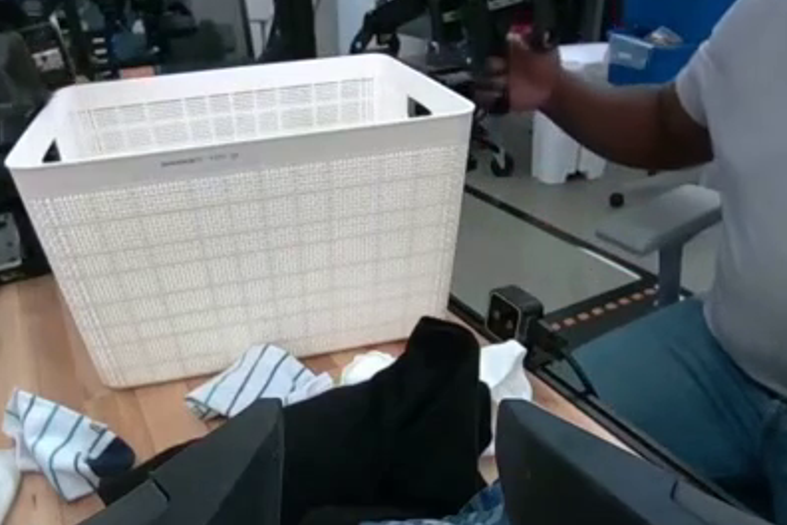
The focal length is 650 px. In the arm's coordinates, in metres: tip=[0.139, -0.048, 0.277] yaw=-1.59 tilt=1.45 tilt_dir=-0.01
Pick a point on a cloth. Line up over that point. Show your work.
Cloth: at (265, 374)
Going straight down, the gripper lands: below the picture
Gap right in the picture ≈ -0.086 m
Gap up in the picture ≈ 0.375 m
Picture right, in the arm's axes = (cos(yaw), sin(yaw)) = (cos(-1.59), sin(-1.59)) = (-0.019, -1.000)
Picture up, in the arm's axes = (-sin(yaw), cos(yaw)) = (1.000, -0.019)
Move = gap right × picture right + gap up × picture up = -0.086 × (-0.019, -1.000) + 0.375 × (1.000, -0.019) = (0.377, 0.079) m
Target = tip + move = (0.139, -0.048) + (0.377, 0.079) = (0.516, 0.031) m
Distance to move = √(0.377² + 0.079²) = 0.385 m
Lined up before the move (within 0.02 m)? 0.385 ≥ 0.02, so no
